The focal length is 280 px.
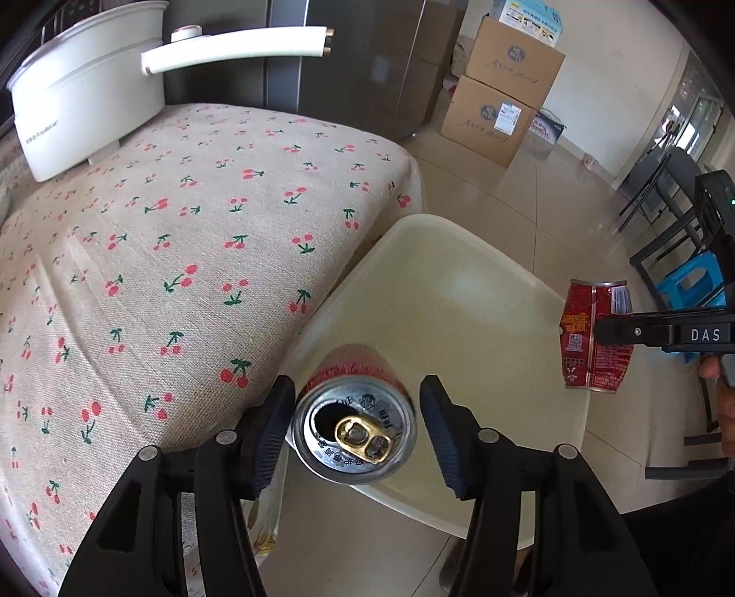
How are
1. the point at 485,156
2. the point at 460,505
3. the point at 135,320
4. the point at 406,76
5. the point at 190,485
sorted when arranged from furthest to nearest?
the point at 485,156, the point at 406,76, the point at 460,505, the point at 135,320, the point at 190,485

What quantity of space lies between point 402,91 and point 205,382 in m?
0.842

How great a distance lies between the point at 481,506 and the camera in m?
0.050

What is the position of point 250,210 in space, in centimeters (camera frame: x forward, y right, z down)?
(14.2, -6.1, -5.6)

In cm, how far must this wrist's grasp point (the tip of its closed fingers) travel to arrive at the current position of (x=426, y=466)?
6.7

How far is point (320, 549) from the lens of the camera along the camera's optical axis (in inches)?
11.14

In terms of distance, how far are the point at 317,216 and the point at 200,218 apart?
2.67 inches

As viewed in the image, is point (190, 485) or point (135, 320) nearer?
point (190, 485)

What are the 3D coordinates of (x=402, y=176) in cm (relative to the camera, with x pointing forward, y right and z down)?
(19.8, 3.3, -10.3)

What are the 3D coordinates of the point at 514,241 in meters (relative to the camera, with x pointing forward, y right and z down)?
(0.709, 0.446, -0.196)

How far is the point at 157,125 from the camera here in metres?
0.215

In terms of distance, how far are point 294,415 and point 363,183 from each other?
0.143 meters

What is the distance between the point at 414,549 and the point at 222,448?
0.407 m

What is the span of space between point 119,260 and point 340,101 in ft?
1.589

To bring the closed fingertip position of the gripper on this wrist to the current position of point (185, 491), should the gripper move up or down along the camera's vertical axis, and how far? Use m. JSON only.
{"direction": "down", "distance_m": 0.021}

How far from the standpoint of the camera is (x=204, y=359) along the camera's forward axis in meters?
0.094

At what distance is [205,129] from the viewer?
8.08 inches

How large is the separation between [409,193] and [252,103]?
349 mm

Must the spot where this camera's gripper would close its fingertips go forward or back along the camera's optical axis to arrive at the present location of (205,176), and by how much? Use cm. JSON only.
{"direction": "forward", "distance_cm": 2.8}

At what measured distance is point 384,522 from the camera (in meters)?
0.318

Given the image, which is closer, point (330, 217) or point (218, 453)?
point (218, 453)

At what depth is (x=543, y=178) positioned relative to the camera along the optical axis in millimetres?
1073

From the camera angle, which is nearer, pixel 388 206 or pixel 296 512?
pixel 388 206

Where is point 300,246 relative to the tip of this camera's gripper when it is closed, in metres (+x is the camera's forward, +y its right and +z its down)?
(0.001, -0.028, -0.065)

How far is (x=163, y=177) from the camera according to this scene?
0.156m

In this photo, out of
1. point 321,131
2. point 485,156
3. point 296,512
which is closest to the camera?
point 321,131

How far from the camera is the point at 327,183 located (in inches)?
6.45
